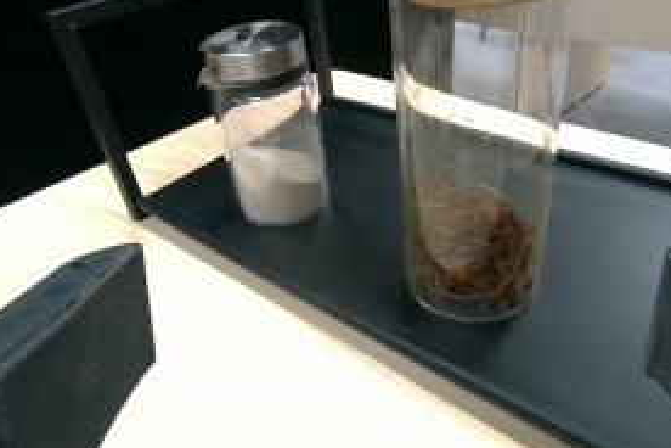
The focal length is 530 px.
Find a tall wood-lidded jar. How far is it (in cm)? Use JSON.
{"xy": [472, 154], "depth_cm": 19.8}
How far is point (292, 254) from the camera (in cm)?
30.1
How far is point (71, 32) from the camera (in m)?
0.290
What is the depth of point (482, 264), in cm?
22.7
